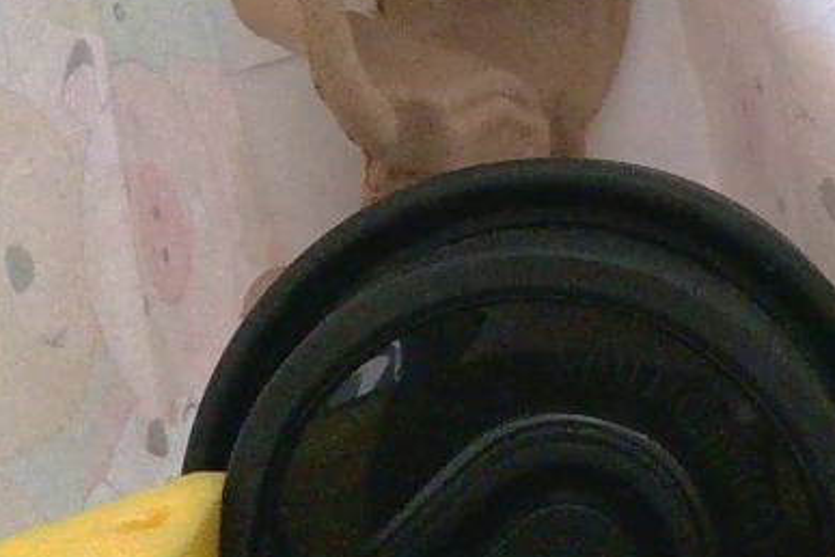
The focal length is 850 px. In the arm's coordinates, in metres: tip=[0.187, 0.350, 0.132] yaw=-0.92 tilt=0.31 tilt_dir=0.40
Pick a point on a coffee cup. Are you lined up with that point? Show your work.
Coffee cup: pixel (544, 368)
Where the gripper would land: (536, 522)
Offset right in the picture ≈ 0.000 m
Offset up in the picture ≈ 0.019 m
Picture right, in the arm's axes = (cos(yaw), sin(yaw)) = (cos(-0.92), sin(-0.92)) = (0.606, -0.796)
Picture up, in the arm's axes = (-sin(yaw), cos(yaw)) = (0.796, 0.606)
Move = offset right * picture right + offset up * picture up = 0.000 * (0.606, -0.796) + 0.019 * (0.796, 0.606) = (0.015, 0.012) m
New position = tip + move = (0.187, 0.350) + (0.015, 0.012) = (0.202, 0.362) m
Length of the move = sqrt(0.015^2 + 0.012^2) = 0.019 m
Lined up (within 0.02 m)? 0.019 < 0.02, so yes
